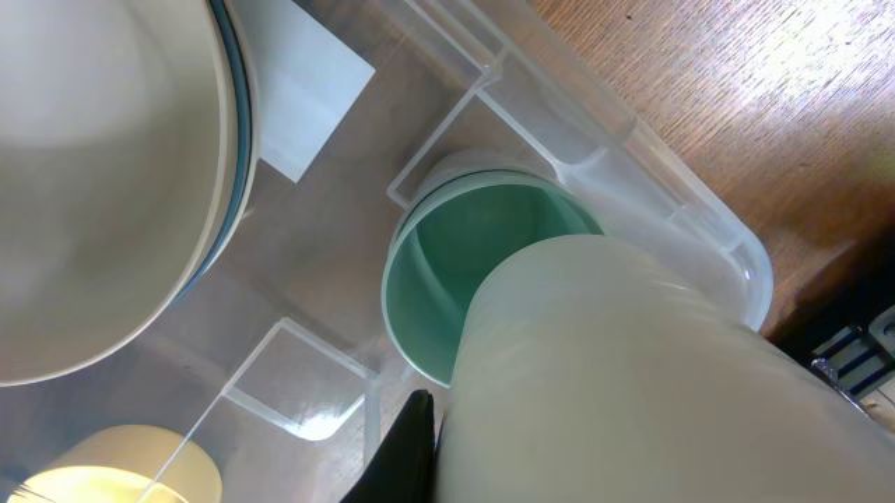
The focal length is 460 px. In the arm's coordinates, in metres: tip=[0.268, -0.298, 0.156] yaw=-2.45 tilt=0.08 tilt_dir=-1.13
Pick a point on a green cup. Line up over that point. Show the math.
Green cup: pixel (498, 210)
Where the gripper would land: (441, 207)
Gap right in the picture ≈ 0.028 m
Gap up in the picture ≈ 0.000 m
Picture right, in the arm's axes = (cos(yaw), sin(yaw)) = (cos(-2.45), sin(-2.45)) = (-0.770, -0.638)
Picture up, in the arm's axes = (-sin(yaw), cos(yaw)) = (0.638, -0.770)
Move = gap right × picture right + gap up × picture up = 0.028 × (-0.770, -0.638) + 0.000 × (0.638, -0.770) = (-0.022, -0.018) m
Target = tip + move = (0.268, -0.298) + (-0.022, -0.018) = (0.246, -0.316) m
Distance to move = √((-0.022)² + (-0.018)²) = 0.028 m
Lined up before moving (within 0.02 m)? 0.028 ≥ 0.02, so no
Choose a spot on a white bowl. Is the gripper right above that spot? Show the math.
White bowl: pixel (119, 119)
Where the gripper would land: (441, 207)
Gap right in the picture ≈ -0.148 m
Gap up in the picture ≈ 0.046 m
Picture right, in the arm's axes = (cos(yaw), sin(yaw)) = (cos(-2.45), sin(-2.45)) = (-0.770, -0.638)
Picture up, in the arm's axes = (-sin(yaw), cos(yaw)) = (0.638, -0.770)
Move = gap right × picture right + gap up × picture up = -0.148 × (-0.770, -0.638) + 0.046 × (0.638, -0.770) = (0.143, 0.059) m
Target = tip + move = (0.268, -0.298) + (0.143, 0.059) = (0.411, -0.239) m
Distance to move = √(0.143² + 0.059²) = 0.155 m
Lined up (within 0.02 m)? 0.155 ≥ 0.02, so no
